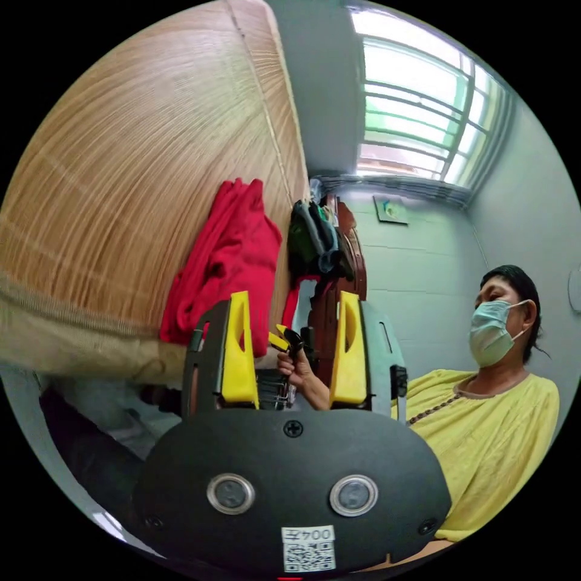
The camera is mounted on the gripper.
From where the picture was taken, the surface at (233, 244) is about 29.2 centimetres away.
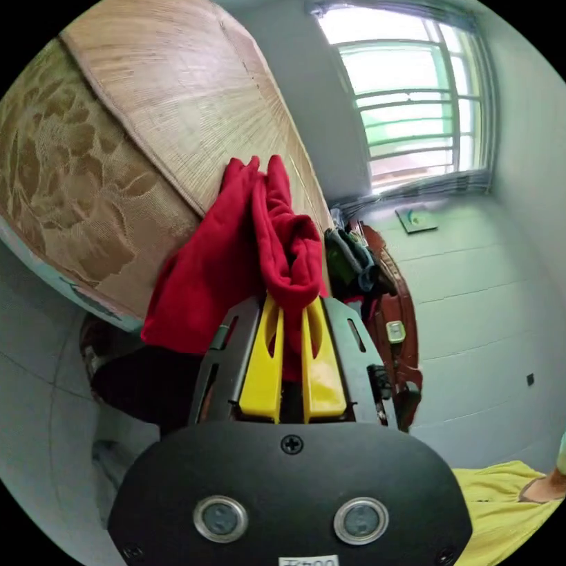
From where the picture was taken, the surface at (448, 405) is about 115.0 centimetres away.
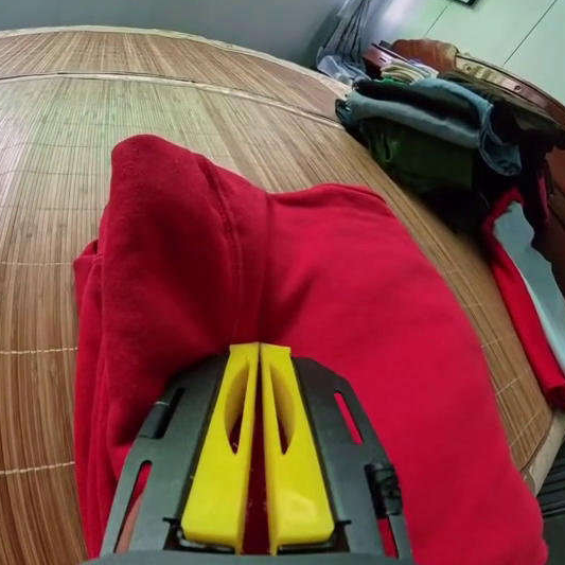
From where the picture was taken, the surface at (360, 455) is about 7.2 centimetres away.
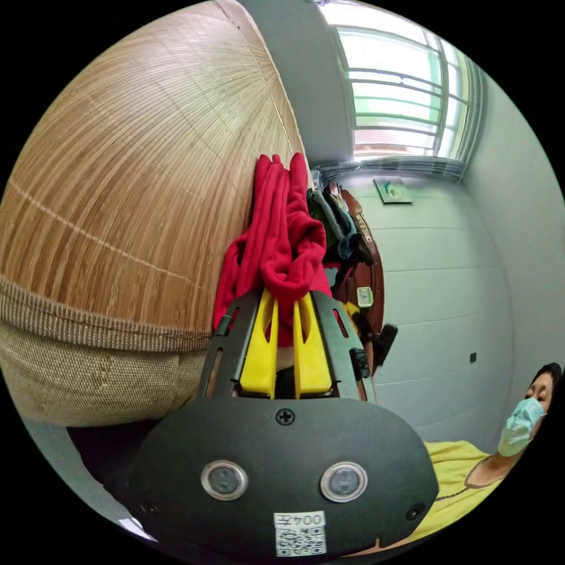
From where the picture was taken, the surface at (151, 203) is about 10.2 centimetres away.
